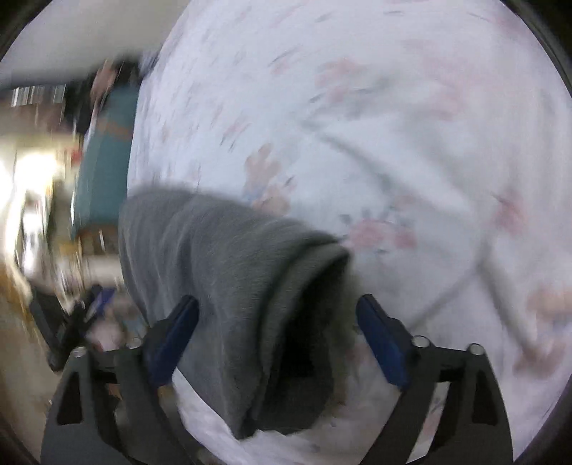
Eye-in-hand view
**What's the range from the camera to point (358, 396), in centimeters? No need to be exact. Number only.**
12

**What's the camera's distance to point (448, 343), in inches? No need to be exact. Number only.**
3

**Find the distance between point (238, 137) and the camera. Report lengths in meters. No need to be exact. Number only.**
0.22

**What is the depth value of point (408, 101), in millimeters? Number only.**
92

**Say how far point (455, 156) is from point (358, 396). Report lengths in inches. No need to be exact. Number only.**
6

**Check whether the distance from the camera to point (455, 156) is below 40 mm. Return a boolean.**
false

